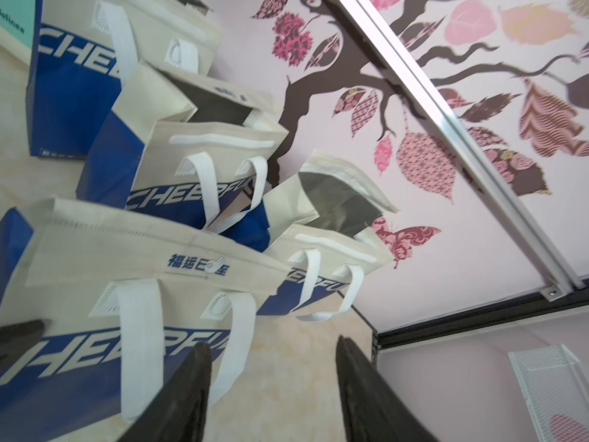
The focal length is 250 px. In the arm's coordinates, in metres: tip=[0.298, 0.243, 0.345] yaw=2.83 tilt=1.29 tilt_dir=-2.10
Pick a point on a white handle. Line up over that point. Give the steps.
White handle: pixel (140, 344)
Going straight down, the gripper lands at: (104, 424)
Error right in the image ≈ -0.030 m (measured in the arm's xy plane; from this camera angle, the point appears right of the landing spot)
Error up in the image ≈ 0.022 m
Image right, in the arm's axes = (cos(yaw), sin(yaw)) = (cos(2.83), sin(2.83)) = (-0.952, 0.307)
Image up, in the arm's axes = (-sin(yaw), cos(yaw)) = (-0.307, -0.952)
Move = error right · image right + error up · image up = -0.030 · (-0.952, 0.307) + 0.022 · (-0.307, -0.952) = (0.022, -0.030) m
Goal = tip + move = (0.298, 0.243) + (0.022, -0.030) = (0.320, 0.213) m
Distance to move = √(0.022² + (-0.030)²) = 0.037 m
Already lined up (within 0.02 m)? 0.037 ≥ 0.02, so no
